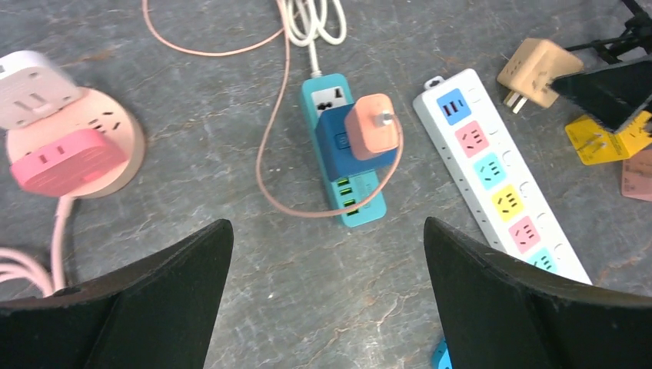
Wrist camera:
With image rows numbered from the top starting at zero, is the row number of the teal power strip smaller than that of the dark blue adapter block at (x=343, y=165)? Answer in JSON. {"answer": "yes"}
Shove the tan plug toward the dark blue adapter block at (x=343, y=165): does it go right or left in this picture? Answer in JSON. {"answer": "left"}
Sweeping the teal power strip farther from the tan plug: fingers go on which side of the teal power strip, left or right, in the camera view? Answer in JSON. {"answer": "right"}
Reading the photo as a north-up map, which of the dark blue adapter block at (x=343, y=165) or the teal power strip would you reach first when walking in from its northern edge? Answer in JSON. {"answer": "the teal power strip"}
